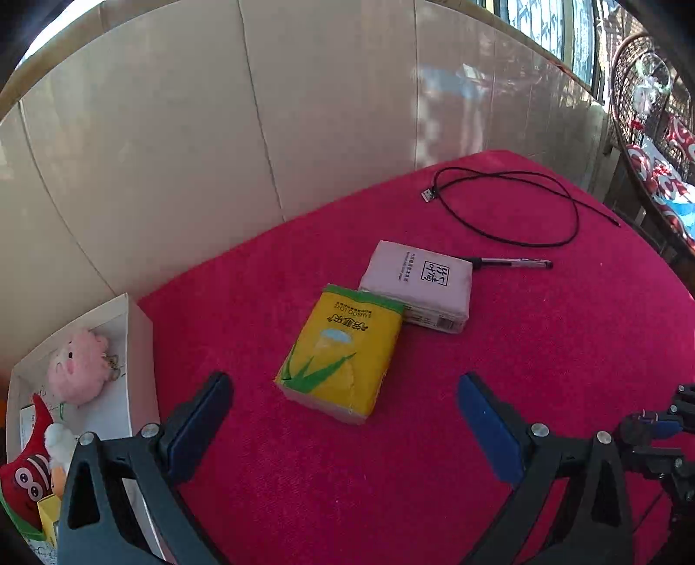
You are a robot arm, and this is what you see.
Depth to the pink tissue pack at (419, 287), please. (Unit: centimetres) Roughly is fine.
16

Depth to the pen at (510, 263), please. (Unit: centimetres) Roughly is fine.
20

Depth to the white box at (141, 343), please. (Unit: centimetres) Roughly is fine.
16

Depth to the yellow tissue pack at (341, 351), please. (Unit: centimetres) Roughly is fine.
14

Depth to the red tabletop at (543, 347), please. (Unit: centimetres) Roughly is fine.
16

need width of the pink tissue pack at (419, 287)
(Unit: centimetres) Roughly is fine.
7

